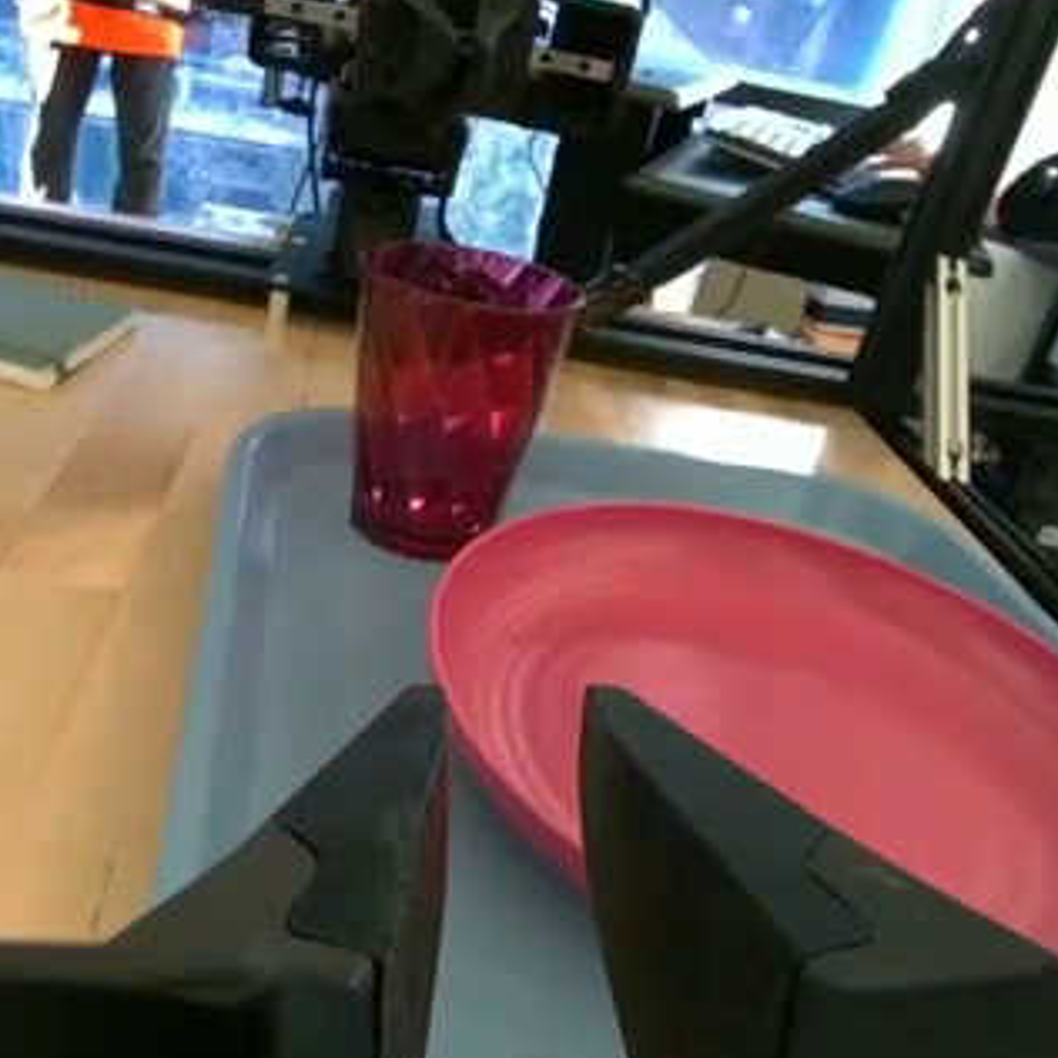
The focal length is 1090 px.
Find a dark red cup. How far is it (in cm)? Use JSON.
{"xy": [470, 313], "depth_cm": 40.2}
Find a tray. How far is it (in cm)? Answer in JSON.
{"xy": [313, 647], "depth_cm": 40.5}
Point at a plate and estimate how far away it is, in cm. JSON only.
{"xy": [855, 681], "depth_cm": 43.6}
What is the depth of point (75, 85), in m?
3.039
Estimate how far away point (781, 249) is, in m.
1.028
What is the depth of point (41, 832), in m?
0.302
